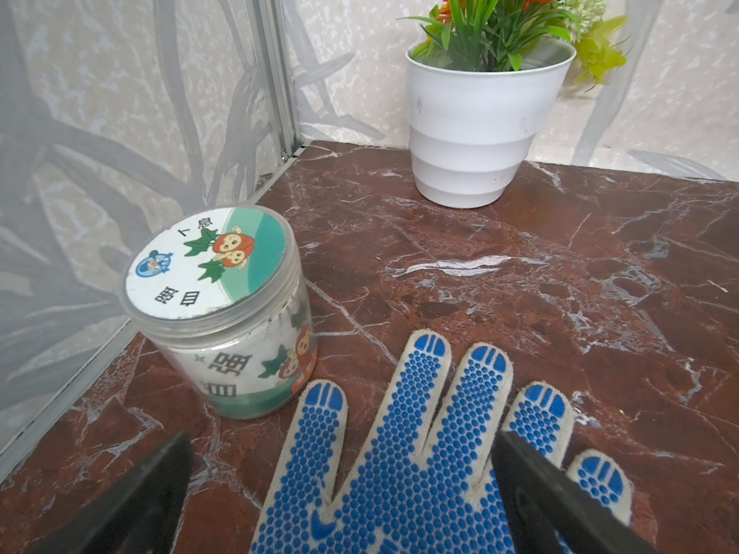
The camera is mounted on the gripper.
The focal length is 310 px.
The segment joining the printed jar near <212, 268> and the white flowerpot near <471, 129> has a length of 0.215 m.
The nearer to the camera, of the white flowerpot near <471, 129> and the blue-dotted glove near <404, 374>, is the blue-dotted glove.
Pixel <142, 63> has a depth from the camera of 0.257 m.
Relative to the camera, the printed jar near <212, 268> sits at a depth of 0.137 m.
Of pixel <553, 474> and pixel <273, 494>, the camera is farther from pixel <273, 494>.
